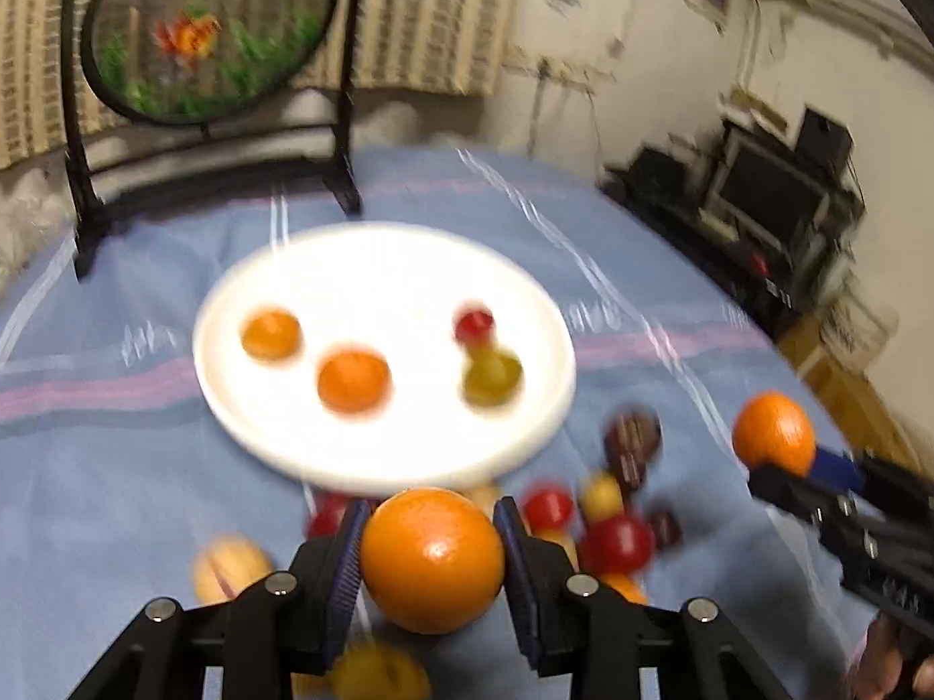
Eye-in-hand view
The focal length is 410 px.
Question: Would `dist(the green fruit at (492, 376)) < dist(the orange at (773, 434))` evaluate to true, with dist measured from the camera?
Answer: No.

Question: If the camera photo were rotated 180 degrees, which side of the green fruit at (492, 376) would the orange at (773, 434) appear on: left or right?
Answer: Left.

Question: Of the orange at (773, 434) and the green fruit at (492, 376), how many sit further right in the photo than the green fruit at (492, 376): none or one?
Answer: One.

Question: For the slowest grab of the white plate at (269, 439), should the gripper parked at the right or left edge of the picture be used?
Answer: Right.

